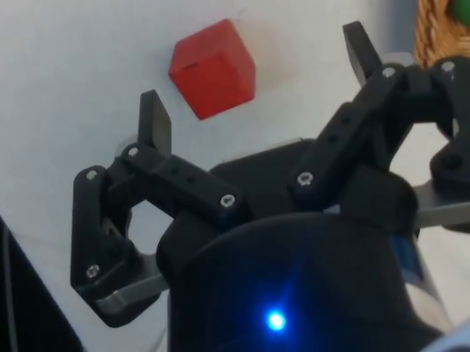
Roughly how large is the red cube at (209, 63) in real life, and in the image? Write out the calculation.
True size ~ 6.6 cm
Edges: (194, 34), (231, 107)
Apparent size = sqrt((231 - 194)**2 + (107 - 34)**2) = 82 px
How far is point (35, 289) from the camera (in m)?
0.99
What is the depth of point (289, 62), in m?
0.44
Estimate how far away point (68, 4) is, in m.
0.43
